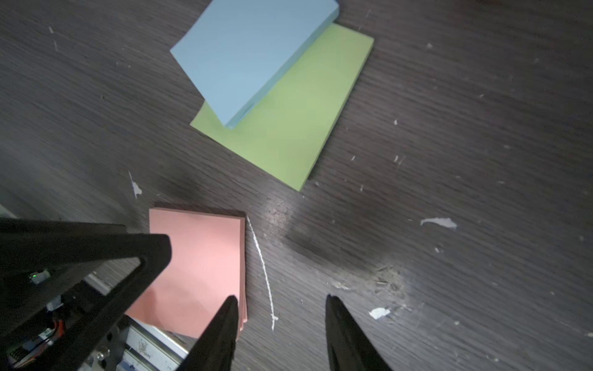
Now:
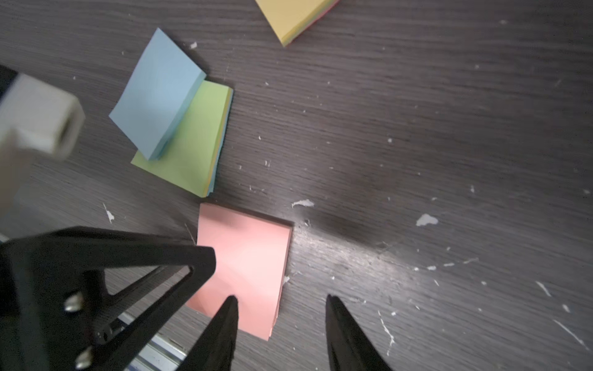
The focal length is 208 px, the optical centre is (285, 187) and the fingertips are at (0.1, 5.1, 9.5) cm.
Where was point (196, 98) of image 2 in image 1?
[311, 50]
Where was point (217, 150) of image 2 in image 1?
[331, 128]
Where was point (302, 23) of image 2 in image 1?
out of view
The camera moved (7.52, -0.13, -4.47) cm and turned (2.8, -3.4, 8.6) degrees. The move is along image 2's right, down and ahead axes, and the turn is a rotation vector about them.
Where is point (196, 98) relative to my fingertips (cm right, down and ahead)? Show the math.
Same point in image 1: (311, 50)
Lens distortion: small
Without the rotation = (311, 50) rotated by (-2.8, 3.4, -8.6) degrees = (303, 60)
Parallax in x = 303 − 196 = 107 px
Pixels from centre = 303 − 285 = 18 px
Depth = (focal length × move right − pixels from centre × move ahead) / parallax = (208 × 7.52 − 18 × (-4.47)) / 107 = (1564.16 − (-80.46)) / 107 = 1644.62 / 107 = 15.4 cm
Right of the camera ≈ -6.6 cm
Down from the camera ≈ -6.1 cm
Offset = (right, down, depth) − fingertips = (-6.6, -6.1, 15.4) − (0.1, 5.1, 9.5) = (-6.7, -11.2, 5.9) cm
Between the fingers? no
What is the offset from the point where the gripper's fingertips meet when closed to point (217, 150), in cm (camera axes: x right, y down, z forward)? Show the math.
Same point in image 1: (331, 128)
Lens distortion: small
Without the rotation = (331, 128) rotated by (-2.8, 3.4, -8.6) degrees = (335, 131)
Parallax in x = 335 − 217 = 118 px
Pixels from centre = 335 − 285 = 50 px
Depth = (focal length × move right − pixels from centre × move ahead) / parallax = (208 × 7.52 − 50 × (-4.47)) / 118 = (1564.16 − (-223.5)) / 118 = 1787.66 / 118 = 15.1 cm
Right of the camera ≈ -4.9 cm
Down from the camera ≈ -2.5 cm
Offset = (right, down, depth) − fingertips = (-4.9, -2.5, 15.1) − (0.1, 5.1, 9.5) = (-5.0, -7.6, 5.6) cm
Between the fingers? no
